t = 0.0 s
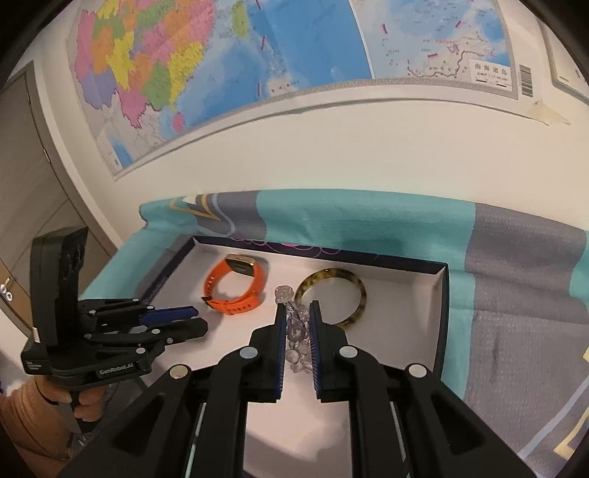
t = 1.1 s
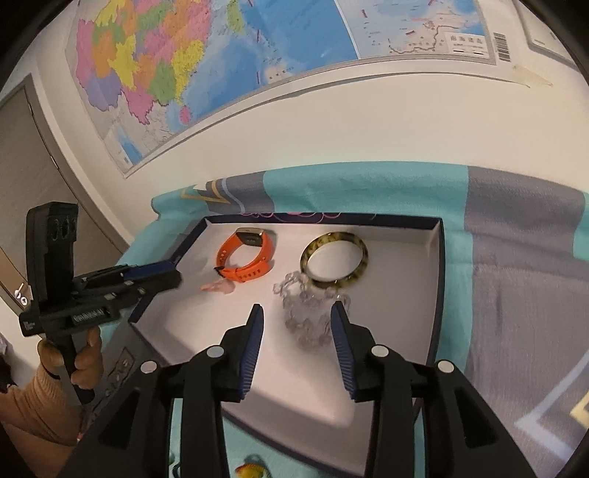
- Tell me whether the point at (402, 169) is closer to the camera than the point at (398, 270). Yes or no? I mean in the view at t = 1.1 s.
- no
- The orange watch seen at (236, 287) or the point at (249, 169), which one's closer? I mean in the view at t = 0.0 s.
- the orange watch seen at (236, 287)
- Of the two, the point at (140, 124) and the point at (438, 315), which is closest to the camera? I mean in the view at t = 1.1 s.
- the point at (438, 315)
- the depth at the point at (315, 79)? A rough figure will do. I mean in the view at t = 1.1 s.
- 180mm
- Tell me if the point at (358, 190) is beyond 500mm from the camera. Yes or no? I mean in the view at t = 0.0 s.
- no
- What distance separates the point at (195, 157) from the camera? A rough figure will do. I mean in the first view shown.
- 306mm
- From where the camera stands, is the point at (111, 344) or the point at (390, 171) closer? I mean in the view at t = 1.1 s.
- the point at (390, 171)
